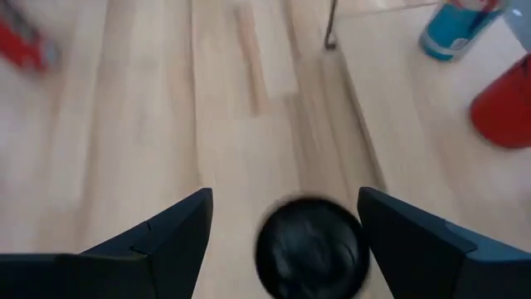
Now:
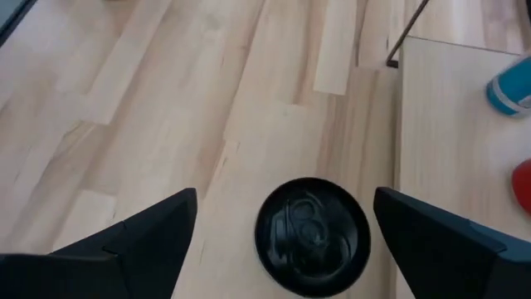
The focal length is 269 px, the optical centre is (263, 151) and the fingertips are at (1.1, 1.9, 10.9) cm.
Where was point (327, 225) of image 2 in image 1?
[323, 236]
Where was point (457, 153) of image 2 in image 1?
[417, 110]
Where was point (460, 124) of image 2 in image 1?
[410, 84]
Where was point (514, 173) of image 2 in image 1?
[470, 108]
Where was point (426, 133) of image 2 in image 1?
[384, 103]
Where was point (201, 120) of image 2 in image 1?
[172, 163]
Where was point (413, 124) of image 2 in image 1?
[370, 99]
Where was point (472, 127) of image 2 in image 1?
[421, 82]
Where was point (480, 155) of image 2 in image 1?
[437, 102]
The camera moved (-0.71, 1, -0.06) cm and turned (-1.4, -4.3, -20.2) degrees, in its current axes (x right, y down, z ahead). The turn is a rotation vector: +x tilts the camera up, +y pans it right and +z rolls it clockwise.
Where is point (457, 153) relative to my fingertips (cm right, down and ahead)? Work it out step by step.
In image 1: (417, 110)
Lens distortion: small
Without the rotation = (417, 110) rotated by (1.4, 4.3, 20.2) degrees = (451, 163)
Shift in y = 163 - 153 = 10 px
Pixels from centre = 163 - 151 = 12 px
Depth = (focal length * move down - pixels from centre * move ahead) / shift = (269 * 1 - 12 * (-0.06)) / 10 = (269 - (-0.72)) / 10 = 269.72 / 10 = 27.0 cm
Right of the camera ~ 19.8 cm
Down from the camera ~ 0.2 cm
Offset = (right, down, depth) - fingertips = (19.8, 0.2, 27.0) - (1.1, 1.9, 10.9) = (18.7, -1.7, 16.1) cm
Between the fingers? no
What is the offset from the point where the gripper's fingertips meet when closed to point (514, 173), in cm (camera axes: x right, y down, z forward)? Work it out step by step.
In image 1: (470, 108)
Lens distortion: small, but the shift is too small to rely on once the turn is undone
Depth ~ 24.2 cm
Right of the camera ~ 23.0 cm
Down from the camera ~ 2.0 cm
Offset = (right, down, depth) - fingertips = (23.0, 2.0, 24.2) - (1.1, 1.9, 10.9) = (21.9, 0.1, 13.3) cm
Between the fingers? no
